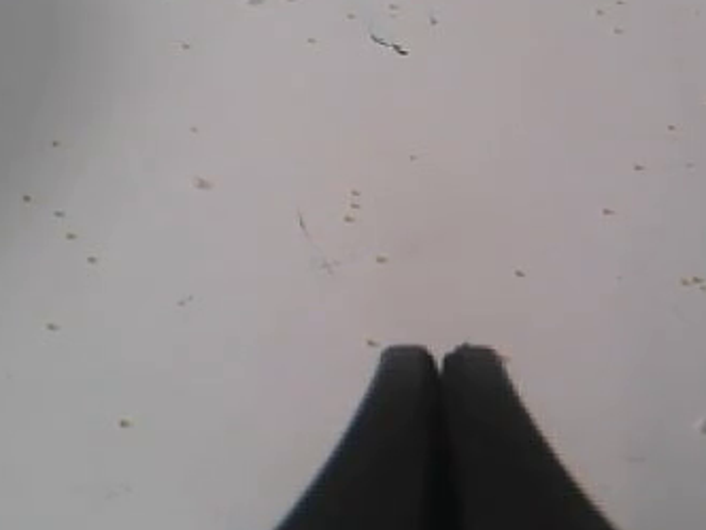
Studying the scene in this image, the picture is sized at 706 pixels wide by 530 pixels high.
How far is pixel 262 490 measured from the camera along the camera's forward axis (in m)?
0.24

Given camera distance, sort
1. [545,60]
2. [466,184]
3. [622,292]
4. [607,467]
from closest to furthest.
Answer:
[607,467], [622,292], [466,184], [545,60]

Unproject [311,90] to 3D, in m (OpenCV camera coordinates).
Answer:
(-0.013, -0.052, 0.310)

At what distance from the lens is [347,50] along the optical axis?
1.044 feet

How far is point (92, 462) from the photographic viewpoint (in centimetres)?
25.2

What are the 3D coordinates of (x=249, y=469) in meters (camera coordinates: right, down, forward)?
(-0.023, 0.045, 0.246)

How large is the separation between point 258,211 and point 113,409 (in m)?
0.06

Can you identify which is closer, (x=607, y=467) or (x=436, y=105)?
(x=607, y=467)

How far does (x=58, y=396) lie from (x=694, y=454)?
5.85 inches

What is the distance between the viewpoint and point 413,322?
0.859ft

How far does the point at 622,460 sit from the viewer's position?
23.5cm

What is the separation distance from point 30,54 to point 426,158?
0.13 m

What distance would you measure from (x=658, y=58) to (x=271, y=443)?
0.520 ft

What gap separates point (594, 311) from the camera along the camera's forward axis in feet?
0.84

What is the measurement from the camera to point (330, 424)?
249mm

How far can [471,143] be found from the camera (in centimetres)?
29.2

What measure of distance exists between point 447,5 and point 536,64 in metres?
0.04

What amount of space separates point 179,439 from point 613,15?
0.586ft

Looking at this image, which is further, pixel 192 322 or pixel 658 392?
pixel 192 322

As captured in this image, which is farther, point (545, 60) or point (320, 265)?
point (545, 60)

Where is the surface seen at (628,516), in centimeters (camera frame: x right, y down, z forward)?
(5.9, 5.3, 22.8)

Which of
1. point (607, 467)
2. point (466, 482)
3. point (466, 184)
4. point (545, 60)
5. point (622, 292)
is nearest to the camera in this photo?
point (466, 482)

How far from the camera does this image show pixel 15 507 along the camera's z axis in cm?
24.8
